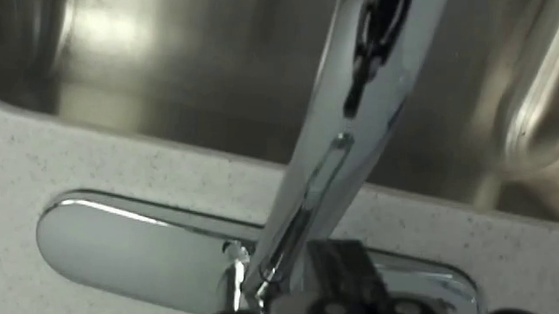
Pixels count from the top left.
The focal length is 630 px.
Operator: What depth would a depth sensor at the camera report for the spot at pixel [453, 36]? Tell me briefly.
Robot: It's about 47.3 cm away.
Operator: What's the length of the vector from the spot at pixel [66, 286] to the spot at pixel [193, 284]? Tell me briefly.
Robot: Just about 8.0 cm.
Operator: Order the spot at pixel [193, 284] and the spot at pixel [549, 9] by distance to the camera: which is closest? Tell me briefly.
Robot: Going with the spot at pixel [193, 284].
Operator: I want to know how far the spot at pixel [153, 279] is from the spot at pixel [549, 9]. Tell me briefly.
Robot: Around 32.3 cm, point to point.
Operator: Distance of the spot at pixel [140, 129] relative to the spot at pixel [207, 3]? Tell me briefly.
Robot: Around 14.3 cm, point to point.
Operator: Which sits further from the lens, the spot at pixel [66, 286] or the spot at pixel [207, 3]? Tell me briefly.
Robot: The spot at pixel [207, 3], I'd say.
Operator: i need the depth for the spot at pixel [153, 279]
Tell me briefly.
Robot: 35.1 cm from the camera.
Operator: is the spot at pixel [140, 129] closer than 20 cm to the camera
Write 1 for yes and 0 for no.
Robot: 0
